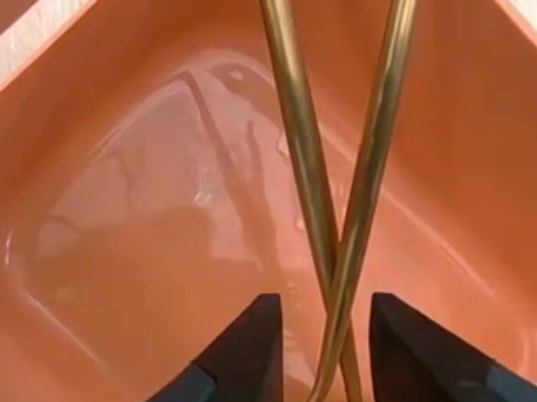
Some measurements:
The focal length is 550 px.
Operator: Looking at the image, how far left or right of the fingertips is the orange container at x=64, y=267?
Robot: 78 mm to the left
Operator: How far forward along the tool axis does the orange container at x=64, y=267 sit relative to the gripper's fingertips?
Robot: about 60 mm
